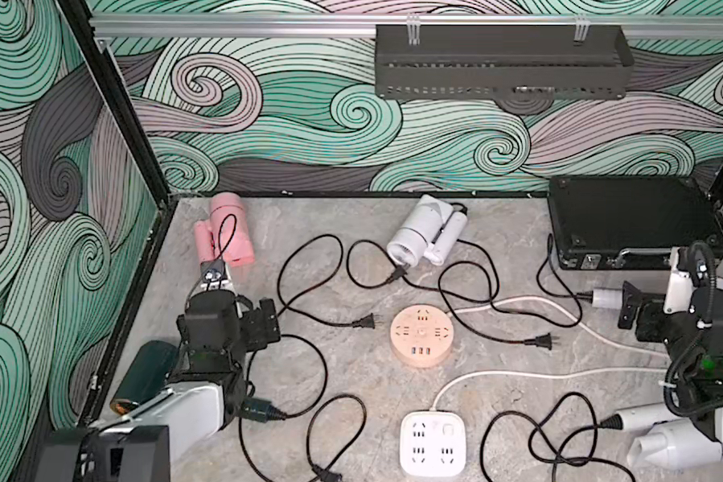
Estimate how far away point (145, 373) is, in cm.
91.2
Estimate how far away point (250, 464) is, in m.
0.86
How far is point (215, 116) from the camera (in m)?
1.14
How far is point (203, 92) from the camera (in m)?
1.09
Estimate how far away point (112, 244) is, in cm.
108.6
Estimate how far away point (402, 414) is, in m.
0.91
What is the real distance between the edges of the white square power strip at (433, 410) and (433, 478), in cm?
9.6
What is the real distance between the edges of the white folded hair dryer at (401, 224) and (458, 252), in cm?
12.2
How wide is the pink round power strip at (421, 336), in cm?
10.7
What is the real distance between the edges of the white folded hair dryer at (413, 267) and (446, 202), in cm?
15.7
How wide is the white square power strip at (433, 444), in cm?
10.1
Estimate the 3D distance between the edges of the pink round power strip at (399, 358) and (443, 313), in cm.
10.9
